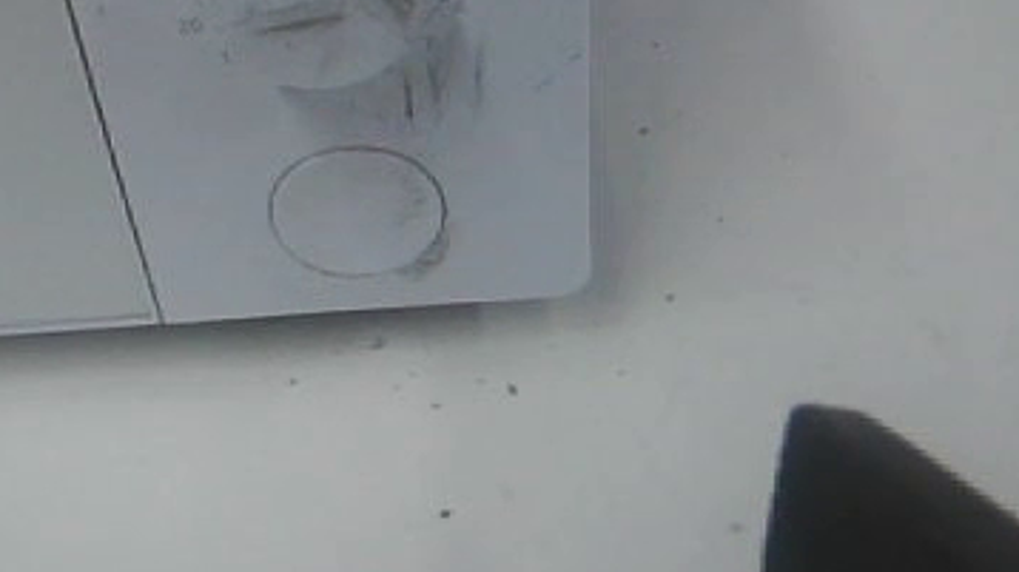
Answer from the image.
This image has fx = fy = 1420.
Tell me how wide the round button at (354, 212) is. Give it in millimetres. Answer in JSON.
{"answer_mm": 35}
